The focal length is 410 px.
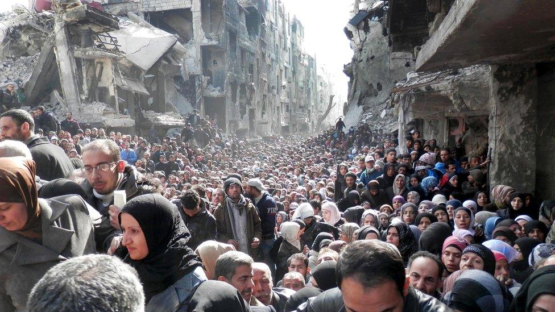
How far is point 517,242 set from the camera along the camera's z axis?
13.9 feet

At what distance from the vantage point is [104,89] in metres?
18.7

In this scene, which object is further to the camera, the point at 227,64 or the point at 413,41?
the point at 227,64

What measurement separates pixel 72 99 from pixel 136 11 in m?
14.6

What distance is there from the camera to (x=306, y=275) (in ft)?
14.6

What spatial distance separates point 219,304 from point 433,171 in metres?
7.50

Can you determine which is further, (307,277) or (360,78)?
(360,78)

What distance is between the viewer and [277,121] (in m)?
50.7

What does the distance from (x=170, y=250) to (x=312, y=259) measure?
296 cm

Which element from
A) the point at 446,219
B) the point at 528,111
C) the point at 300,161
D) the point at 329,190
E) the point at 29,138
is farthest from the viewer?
the point at 300,161

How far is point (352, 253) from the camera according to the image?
1913 millimetres

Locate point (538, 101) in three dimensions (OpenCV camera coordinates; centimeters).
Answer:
(424, -89, 663)

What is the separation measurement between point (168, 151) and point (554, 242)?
14.2m

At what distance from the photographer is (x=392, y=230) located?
4.53 metres

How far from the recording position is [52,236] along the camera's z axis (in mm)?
2076

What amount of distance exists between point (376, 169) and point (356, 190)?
1.24 metres

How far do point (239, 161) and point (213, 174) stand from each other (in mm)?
4801

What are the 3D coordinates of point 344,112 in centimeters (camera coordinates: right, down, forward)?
(632, -411, 3828)

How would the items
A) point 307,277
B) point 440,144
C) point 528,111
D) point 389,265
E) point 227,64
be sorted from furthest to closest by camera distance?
1. point 227,64
2. point 440,144
3. point 528,111
4. point 307,277
5. point 389,265

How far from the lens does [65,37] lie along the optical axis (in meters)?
16.6

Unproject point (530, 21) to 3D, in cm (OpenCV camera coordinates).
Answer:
(249, -132, 401)

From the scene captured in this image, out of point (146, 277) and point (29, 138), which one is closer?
point (146, 277)

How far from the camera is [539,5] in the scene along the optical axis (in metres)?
3.47
